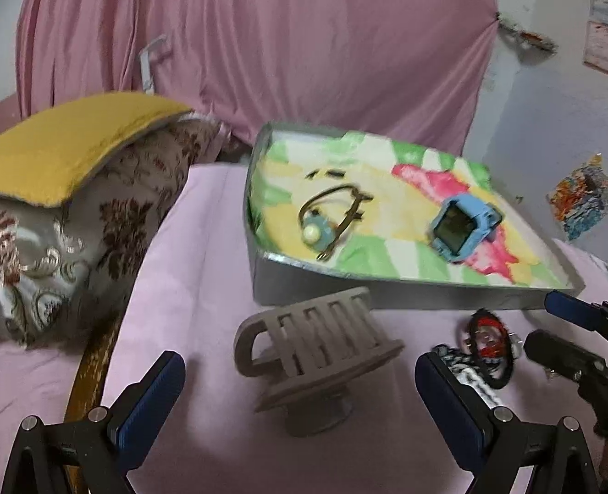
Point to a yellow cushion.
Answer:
(58, 148)

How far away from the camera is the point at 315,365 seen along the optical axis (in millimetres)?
83

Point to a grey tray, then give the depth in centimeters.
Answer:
(320, 282), 13.8 centimeters

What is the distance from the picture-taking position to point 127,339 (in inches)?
4.71

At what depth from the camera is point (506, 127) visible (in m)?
1.126

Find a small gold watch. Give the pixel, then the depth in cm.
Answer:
(328, 226), 18.4 cm

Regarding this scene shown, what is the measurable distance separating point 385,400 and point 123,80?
144.7 cm

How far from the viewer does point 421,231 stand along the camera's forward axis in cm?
23.9

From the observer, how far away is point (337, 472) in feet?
0.297

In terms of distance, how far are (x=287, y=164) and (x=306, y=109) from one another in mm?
1029

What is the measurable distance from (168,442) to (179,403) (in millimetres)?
19

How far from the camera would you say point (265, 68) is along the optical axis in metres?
1.039

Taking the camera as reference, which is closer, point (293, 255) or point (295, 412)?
point (295, 412)

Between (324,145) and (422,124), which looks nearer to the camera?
(324,145)

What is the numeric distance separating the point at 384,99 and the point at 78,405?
1.437 m

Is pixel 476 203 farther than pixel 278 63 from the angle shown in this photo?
No

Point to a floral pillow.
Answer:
(30, 258)

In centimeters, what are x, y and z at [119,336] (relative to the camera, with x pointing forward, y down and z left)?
(12.0, 4.4, 9.7)

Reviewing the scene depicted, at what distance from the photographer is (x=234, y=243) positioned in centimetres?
18.8

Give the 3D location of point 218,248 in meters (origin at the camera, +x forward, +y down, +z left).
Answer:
(0.181, 0.000, 0.057)

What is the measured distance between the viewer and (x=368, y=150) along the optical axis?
1.107 ft
